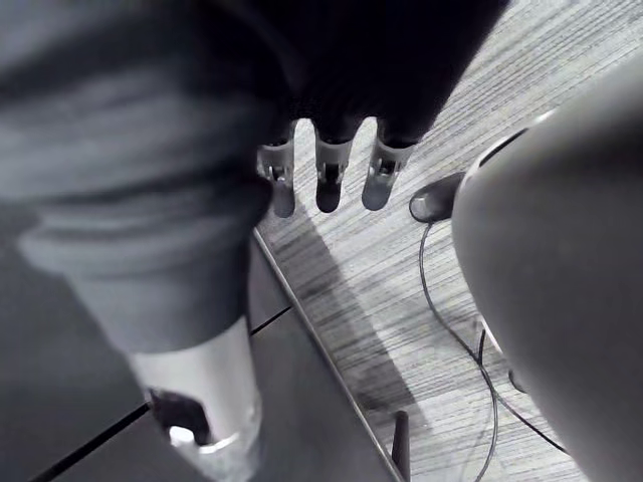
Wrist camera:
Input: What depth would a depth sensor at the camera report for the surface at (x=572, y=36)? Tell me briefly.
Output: It's about 43.1cm away.
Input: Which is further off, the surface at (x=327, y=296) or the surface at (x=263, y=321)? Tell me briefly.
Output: The surface at (x=327, y=296) lies farther out.
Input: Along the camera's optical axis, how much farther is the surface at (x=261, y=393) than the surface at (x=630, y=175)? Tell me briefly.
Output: It's 20.4cm farther away.
